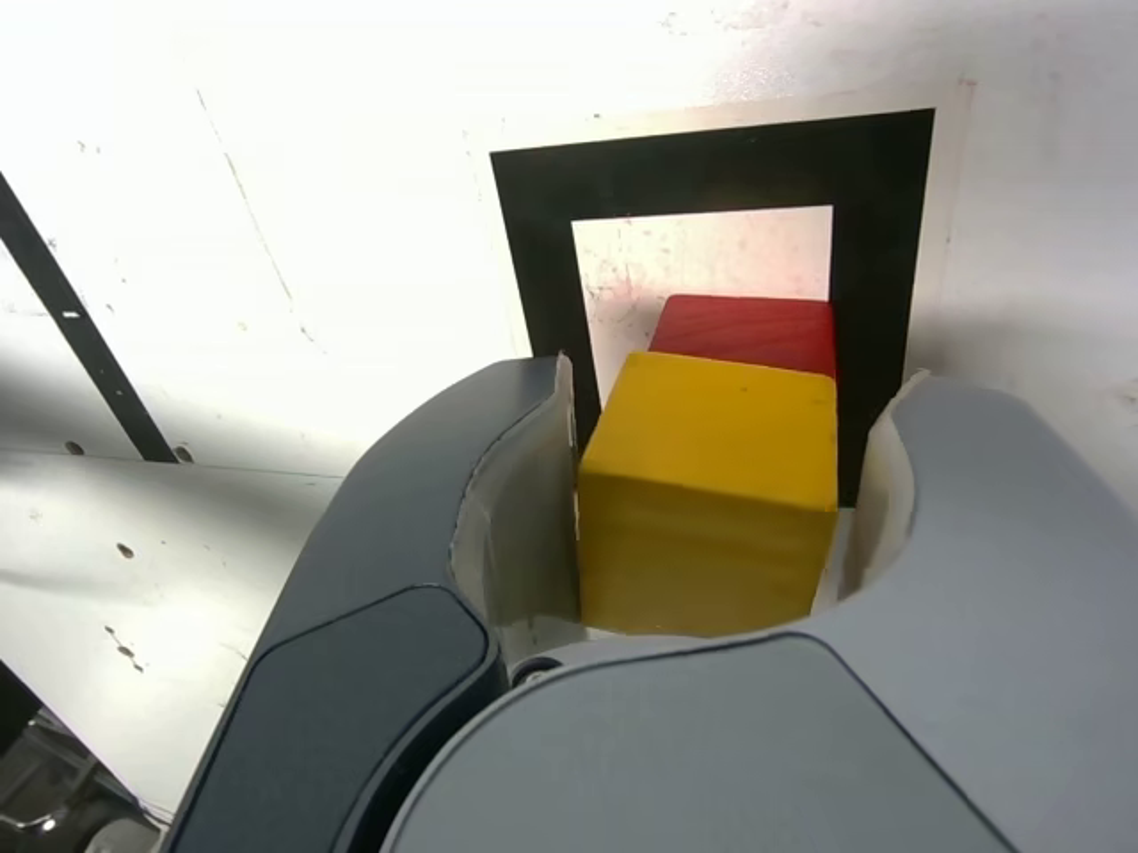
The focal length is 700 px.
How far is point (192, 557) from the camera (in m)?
0.329
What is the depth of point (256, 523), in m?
0.295
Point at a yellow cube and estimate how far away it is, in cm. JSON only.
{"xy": [708, 466], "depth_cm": 11.3}
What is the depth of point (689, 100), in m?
0.149
